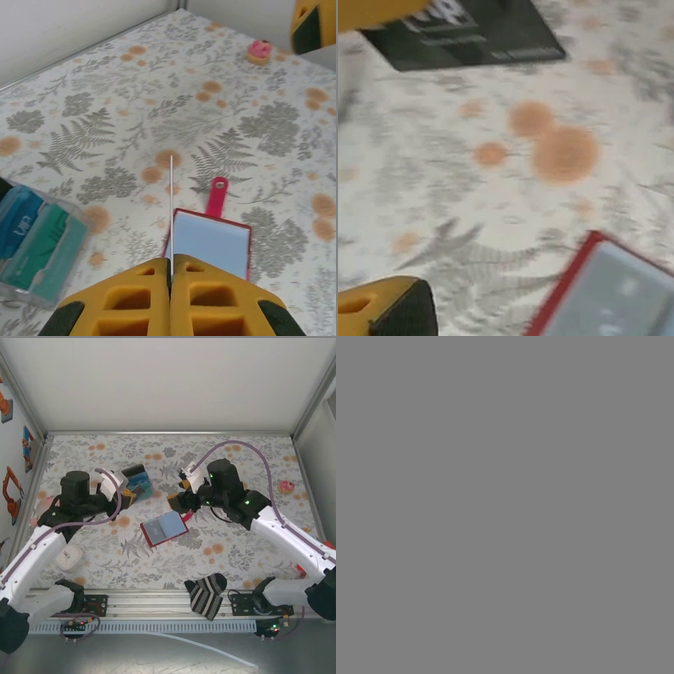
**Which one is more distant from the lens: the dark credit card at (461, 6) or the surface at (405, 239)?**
the surface at (405, 239)

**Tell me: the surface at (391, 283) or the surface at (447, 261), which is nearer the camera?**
the surface at (391, 283)

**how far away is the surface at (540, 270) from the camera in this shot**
37.8 centimetres

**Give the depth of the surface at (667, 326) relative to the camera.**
33.1 centimetres

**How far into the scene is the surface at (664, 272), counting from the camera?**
35.1 centimetres

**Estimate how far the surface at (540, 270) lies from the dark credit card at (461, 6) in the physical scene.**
23.0 centimetres

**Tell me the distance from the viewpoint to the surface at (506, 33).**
18.3 centimetres

